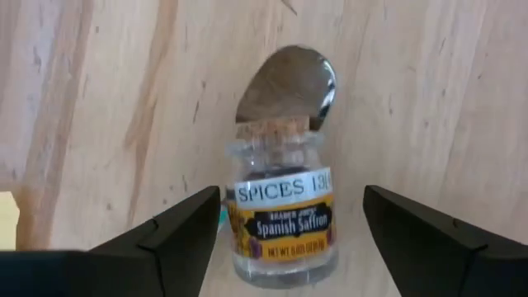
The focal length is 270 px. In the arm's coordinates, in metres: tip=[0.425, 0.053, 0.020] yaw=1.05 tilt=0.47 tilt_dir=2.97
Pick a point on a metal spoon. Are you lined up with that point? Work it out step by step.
Metal spoon: at (289, 86)
Spot straight below the gripper: (291, 195)
Gap right in the image ≈ -0.001 m
Gap up in the image ≈ 0.046 m
Image right, in the arm's axes = (cos(yaw), sin(yaw)) = (cos(1.05), sin(1.05)) = (0.498, 0.867)
Image up, in the arm's axes = (-sin(yaw), cos(yaw)) = (-0.867, 0.498)
Move = gap right * image right + gap up * image up = -0.001 * (0.498, 0.867) + 0.046 * (-0.867, 0.498) = (-0.040, 0.022) m
Goal = tip + move = (0.425, 0.053) + (-0.040, 0.022) = (0.385, 0.075) m
Distance to move = sqrt((-0.040)^2 + 0.022^2) = 0.046 m
Lined up (within 0.02 m)? 0.046 >= 0.02, so no
